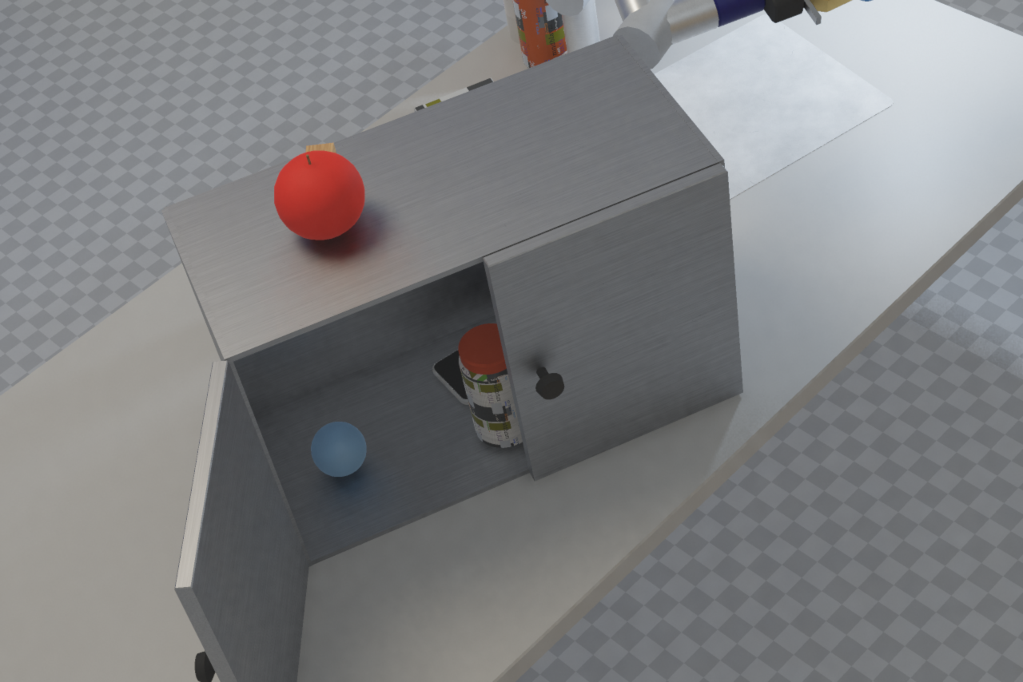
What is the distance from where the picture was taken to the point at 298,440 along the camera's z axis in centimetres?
183.0

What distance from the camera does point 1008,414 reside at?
8.171 feet

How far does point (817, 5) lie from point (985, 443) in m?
0.911

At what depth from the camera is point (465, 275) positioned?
185.6 centimetres

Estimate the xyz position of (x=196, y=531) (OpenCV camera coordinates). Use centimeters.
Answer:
(-25.0, 15.1, 137.1)

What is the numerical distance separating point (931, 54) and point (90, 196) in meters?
1.623

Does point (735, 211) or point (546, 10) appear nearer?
point (735, 211)

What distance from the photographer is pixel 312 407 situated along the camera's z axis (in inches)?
73.17

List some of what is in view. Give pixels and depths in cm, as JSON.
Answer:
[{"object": "ball", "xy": [338, 449], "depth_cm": 174.7}]

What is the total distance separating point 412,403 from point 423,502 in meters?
0.135

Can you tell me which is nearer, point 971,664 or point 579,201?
point 579,201

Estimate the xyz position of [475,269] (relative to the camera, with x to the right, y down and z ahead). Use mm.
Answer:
(-39, -77, 1855)

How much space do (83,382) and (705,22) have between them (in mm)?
793

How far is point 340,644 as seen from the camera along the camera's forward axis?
165.4 centimetres

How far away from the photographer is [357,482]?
5.836 ft

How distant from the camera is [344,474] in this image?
1.765 metres

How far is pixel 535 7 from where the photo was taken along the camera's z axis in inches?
83.52

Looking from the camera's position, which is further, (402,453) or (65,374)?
(65,374)
